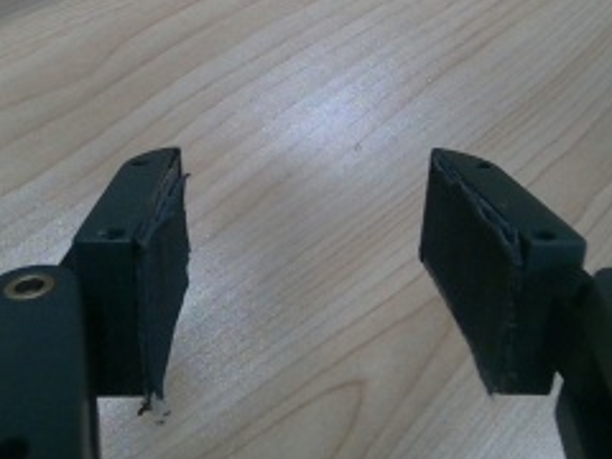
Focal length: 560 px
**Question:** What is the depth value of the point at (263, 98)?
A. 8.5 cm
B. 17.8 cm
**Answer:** B

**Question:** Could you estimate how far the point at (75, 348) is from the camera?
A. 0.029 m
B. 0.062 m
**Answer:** B

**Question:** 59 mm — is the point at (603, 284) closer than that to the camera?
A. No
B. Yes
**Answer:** A

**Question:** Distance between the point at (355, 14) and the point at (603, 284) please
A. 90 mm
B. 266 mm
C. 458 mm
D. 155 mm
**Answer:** D

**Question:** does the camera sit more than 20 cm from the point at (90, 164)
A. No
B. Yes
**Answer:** A

